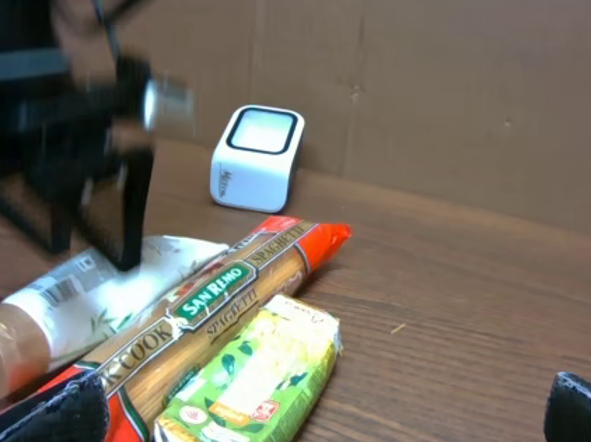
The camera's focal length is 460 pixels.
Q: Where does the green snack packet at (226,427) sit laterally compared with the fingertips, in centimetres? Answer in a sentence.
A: The TCP must translate sideways to align with the green snack packet, by 5.3cm left.
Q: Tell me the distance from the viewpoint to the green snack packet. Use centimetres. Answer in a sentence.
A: The z-distance from the camera to the green snack packet is 24.1cm.
